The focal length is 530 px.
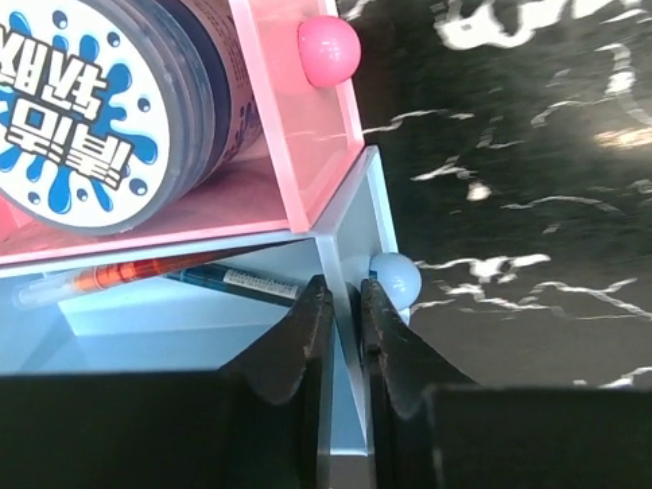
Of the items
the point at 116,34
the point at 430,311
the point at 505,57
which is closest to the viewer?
the point at 116,34

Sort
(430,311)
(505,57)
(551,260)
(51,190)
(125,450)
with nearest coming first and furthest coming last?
(125,450) < (51,190) < (505,57) < (551,260) < (430,311)

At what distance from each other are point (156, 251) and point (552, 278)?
0.14 m

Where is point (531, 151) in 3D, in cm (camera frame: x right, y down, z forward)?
(7.1, -3.2, 17.6)

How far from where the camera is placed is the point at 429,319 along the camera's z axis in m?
0.21

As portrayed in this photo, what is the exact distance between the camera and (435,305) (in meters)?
0.21

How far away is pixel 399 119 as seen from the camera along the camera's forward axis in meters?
0.18

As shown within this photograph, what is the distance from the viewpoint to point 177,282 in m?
0.23

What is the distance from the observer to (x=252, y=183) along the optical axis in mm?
157

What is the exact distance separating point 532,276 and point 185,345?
0.478 ft

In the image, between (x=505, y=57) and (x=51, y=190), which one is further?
(x=505, y=57)

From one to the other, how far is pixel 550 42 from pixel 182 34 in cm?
11.2

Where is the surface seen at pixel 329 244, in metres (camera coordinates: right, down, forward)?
(0.001, 0.000, 0.124)

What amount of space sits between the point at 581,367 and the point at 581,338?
13 millimetres

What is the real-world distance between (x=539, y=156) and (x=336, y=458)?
0.568 feet

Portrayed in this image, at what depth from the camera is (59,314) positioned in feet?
0.82

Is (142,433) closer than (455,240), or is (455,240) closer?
(142,433)

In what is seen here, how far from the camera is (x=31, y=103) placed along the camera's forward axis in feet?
0.42

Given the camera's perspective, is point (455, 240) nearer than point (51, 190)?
No

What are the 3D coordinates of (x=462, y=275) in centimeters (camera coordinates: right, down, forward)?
(5.3, 1.2, 20.3)

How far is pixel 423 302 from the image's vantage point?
0.21 meters

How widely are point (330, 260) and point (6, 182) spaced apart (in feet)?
0.29

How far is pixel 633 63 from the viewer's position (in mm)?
157
